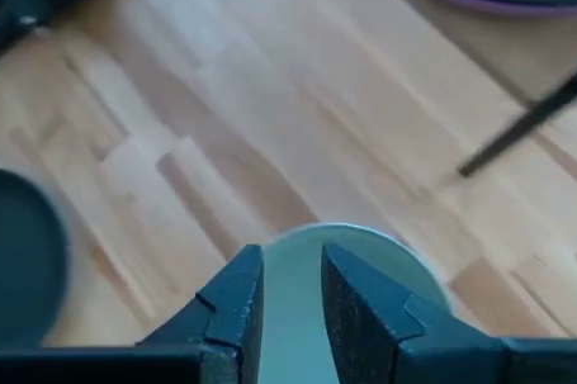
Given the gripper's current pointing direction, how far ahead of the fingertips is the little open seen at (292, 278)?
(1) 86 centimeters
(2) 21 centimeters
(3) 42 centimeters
2
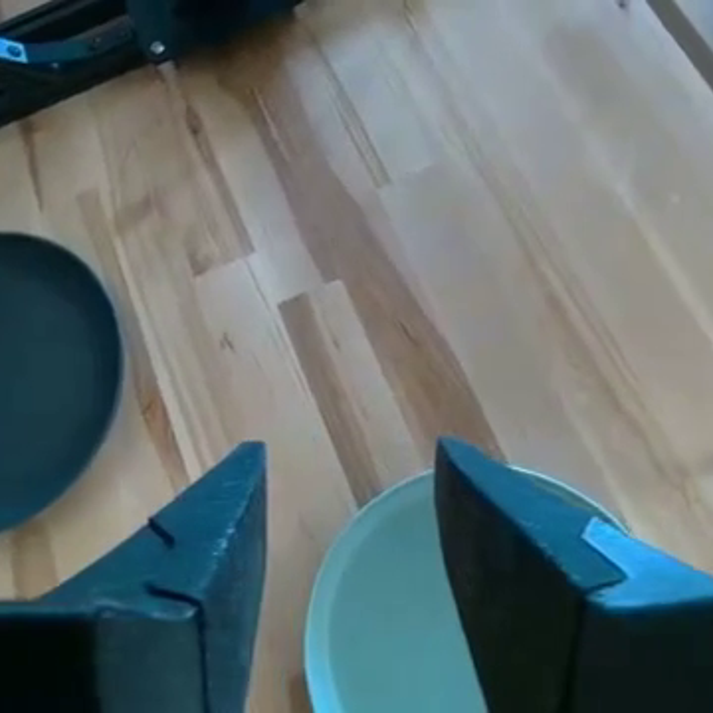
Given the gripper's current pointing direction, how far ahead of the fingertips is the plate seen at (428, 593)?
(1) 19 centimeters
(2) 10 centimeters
1
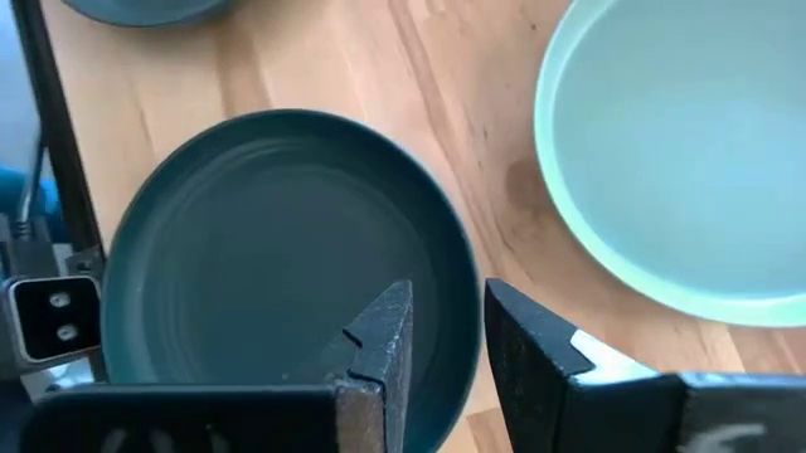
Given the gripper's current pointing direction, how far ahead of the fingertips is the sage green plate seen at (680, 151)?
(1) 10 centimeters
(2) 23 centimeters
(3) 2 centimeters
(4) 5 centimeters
1
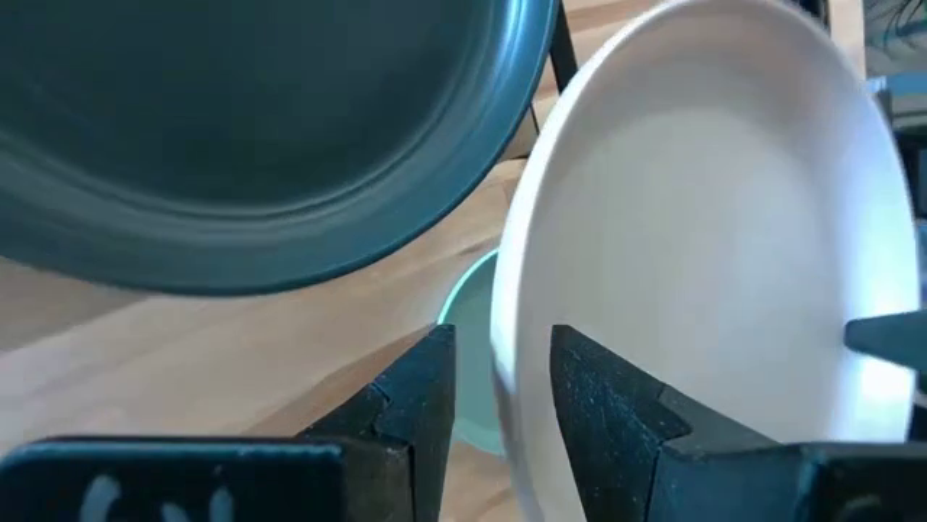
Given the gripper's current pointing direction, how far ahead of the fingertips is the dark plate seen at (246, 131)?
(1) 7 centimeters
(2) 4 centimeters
2
